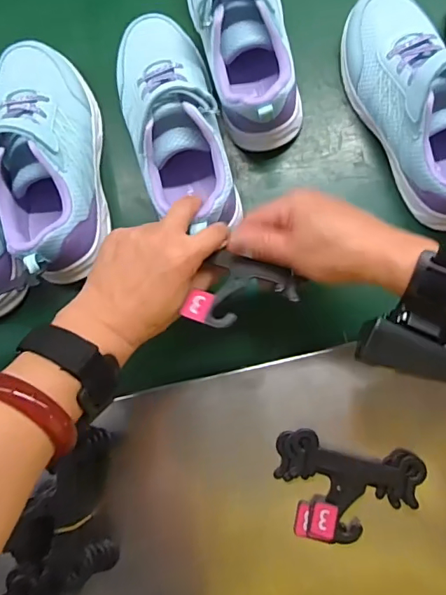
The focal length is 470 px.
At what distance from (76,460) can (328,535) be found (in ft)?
0.662

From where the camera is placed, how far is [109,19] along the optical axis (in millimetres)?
505

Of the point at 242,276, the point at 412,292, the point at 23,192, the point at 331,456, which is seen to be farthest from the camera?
the point at 23,192

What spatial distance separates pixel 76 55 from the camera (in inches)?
19.21

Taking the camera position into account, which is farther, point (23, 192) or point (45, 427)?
point (23, 192)

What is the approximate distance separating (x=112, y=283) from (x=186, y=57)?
0.240 m

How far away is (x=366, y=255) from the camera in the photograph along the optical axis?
0.299m

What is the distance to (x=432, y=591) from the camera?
47.5 centimetres

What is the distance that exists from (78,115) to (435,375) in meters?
0.385

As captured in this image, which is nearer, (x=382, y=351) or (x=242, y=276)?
(x=382, y=351)

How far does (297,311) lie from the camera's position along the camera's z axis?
44.1cm

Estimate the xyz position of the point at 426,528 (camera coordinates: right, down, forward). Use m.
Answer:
(0.200, 0.221, 0.487)

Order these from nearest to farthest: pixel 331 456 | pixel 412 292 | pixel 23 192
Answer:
pixel 412 292 → pixel 331 456 → pixel 23 192

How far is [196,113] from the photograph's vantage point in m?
0.382

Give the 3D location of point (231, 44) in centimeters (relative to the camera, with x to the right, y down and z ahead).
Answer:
(0.7, -23.4, 41.0)

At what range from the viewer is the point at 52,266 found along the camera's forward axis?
0.417m

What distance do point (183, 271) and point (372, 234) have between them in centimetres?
13.4

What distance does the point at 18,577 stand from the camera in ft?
1.323

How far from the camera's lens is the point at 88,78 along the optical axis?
47.9cm

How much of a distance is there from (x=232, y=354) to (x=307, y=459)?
4.18 inches

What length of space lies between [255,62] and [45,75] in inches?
7.96

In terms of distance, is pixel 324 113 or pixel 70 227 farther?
pixel 324 113

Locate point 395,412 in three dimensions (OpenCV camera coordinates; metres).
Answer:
(0.178, 0.115, 0.499)
